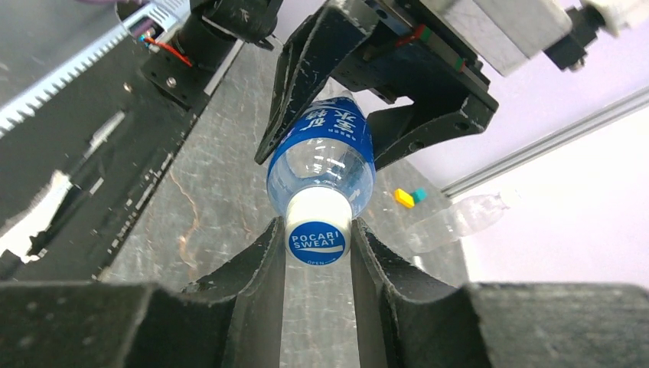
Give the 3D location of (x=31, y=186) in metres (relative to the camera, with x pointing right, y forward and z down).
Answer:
(-0.228, 0.257, 0.001)

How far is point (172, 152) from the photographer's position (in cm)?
36.6

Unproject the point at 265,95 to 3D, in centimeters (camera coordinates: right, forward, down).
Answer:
(-9.5, 54.3, -14.7)

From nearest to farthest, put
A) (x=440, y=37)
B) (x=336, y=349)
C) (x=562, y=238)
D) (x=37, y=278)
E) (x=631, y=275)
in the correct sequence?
(x=440, y=37) < (x=37, y=278) < (x=336, y=349) < (x=631, y=275) < (x=562, y=238)

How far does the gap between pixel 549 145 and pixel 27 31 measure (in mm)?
1012

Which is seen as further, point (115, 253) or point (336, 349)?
point (336, 349)

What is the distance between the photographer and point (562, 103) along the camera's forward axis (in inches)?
30.82

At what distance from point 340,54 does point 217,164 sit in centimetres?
28.6

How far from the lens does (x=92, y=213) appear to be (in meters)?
0.281

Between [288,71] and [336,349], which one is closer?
[288,71]

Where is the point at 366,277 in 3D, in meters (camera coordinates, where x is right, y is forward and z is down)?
(0.011, 0.086, 0.024)

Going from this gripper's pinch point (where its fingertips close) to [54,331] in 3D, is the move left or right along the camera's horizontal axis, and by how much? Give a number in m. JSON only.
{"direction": "left", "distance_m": 0.024}

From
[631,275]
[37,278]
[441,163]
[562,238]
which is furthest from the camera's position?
[441,163]

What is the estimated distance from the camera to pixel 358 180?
0.166m

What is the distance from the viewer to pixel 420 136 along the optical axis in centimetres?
19.1

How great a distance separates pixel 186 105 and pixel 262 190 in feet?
0.462

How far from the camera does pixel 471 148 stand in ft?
2.973

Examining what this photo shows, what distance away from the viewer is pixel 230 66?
0.515 m

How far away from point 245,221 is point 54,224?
18.1cm

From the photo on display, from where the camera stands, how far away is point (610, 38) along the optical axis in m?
0.673

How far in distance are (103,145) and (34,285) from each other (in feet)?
1.096

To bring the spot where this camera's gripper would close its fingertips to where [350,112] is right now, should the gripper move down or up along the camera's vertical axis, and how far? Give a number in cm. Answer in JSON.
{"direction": "up", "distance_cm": 6.0}

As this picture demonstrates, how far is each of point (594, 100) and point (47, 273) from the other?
3.354 ft

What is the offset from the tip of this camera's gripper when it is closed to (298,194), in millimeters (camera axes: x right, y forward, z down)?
(-10, 2, -13)

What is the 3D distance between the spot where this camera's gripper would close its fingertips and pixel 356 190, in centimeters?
2.8

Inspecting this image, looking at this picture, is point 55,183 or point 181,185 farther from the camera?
point 181,185

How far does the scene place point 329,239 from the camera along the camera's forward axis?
13.7 centimetres
